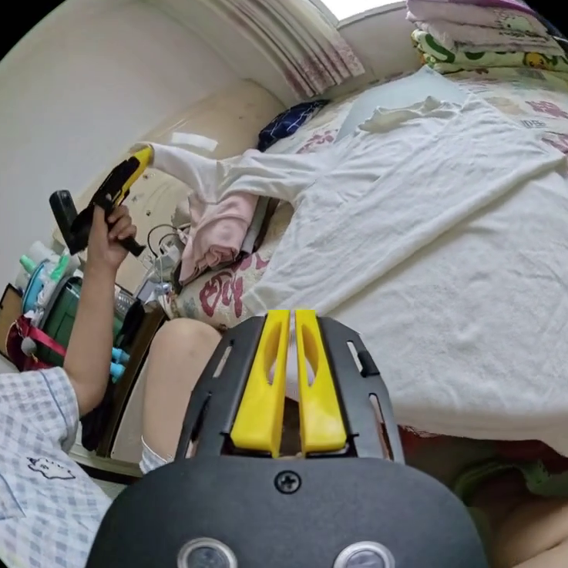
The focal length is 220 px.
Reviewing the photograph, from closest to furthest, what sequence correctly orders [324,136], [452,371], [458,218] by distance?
[452,371] → [458,218] → [324,136]

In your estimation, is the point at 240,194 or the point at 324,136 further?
the point at 324,136

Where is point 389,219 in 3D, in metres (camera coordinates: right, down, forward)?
(0.220, -0.142, 0.422)

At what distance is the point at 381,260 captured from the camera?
0.37 m

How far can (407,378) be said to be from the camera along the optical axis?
247 mm

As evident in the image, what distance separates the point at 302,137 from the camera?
1.44 m

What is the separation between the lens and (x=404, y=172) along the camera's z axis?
0.48m

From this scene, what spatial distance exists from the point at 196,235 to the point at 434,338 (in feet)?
2.88

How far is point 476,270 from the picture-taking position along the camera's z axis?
10.25 inches

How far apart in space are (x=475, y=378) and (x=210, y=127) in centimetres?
270.9

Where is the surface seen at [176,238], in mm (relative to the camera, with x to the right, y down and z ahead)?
(-628, -281, 1195)

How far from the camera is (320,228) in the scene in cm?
56.0

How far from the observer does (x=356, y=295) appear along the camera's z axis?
38.1 cm

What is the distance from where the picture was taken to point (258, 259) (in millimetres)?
732

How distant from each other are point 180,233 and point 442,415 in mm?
1358

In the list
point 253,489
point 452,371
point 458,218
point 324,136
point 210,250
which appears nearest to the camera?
point 253,489

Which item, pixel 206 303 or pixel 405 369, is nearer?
pixel 405 369

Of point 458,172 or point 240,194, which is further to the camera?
point 240,194

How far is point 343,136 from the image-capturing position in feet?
3.10

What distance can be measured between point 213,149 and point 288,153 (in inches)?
42.50

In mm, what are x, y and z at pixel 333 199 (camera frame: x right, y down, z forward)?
(142, -250, 608)

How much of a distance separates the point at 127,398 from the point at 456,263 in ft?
4.42

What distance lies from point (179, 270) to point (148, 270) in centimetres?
81.8
